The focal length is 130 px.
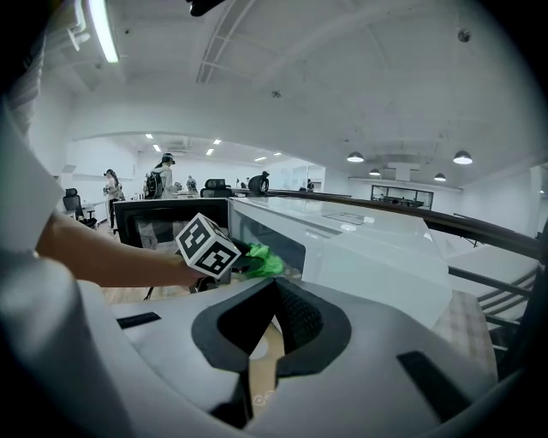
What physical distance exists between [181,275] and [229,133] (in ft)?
11.484

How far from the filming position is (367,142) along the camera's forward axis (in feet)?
12.360

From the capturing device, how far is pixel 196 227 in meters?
0.197

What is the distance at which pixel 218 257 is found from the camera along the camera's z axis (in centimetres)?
19.7

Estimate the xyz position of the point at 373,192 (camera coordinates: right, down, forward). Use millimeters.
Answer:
(5682, -1330, 6412)

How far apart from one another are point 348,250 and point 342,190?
7658 millimetres

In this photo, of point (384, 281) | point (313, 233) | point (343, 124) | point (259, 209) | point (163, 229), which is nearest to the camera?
point (384, 281)

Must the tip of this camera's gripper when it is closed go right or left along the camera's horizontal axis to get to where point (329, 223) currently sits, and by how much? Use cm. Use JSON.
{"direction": "right", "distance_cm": 6.2}

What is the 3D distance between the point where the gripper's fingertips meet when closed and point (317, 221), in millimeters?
72

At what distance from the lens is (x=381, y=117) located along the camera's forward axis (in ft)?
7.875

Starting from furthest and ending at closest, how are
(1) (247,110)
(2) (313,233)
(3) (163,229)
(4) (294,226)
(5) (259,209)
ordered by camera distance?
(1) (247,110) → (3) (163,229) → (5) (259,209) → (4) (294,226) → (2) (313,233)

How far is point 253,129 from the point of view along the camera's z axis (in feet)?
9.976

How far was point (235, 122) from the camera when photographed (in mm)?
2719

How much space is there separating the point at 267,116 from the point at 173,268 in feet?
12.604

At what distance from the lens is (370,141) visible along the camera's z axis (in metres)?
3.667

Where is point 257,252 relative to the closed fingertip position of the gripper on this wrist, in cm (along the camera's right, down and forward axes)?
(-4.2, 4.6, 22.0)

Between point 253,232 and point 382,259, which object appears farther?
point 253,232

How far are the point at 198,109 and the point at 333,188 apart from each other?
20.541 feet

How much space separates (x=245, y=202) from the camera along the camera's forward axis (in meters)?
0.294

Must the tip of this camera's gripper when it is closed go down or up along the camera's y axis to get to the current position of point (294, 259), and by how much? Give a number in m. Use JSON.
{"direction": "down", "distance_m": 0.106}

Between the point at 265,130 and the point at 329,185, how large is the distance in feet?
13.524

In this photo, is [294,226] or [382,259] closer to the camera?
[382,259]

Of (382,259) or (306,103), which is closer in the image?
(382,259)

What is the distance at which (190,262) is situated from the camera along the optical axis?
168mm

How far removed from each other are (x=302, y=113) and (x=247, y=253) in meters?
4.015

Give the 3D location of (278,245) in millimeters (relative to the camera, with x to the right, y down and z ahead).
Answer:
(10, 123, 501)

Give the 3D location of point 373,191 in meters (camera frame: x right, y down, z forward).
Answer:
(5.680, -1.379, 6.406)
